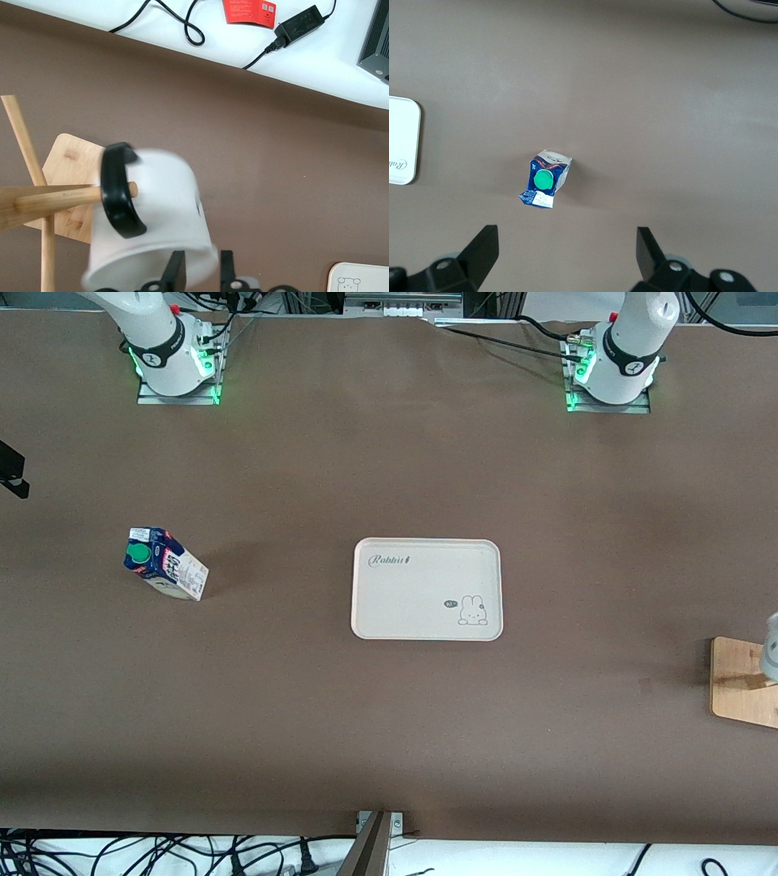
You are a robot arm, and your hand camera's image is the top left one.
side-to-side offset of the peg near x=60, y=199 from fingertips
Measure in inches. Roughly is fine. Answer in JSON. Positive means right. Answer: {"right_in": -3}
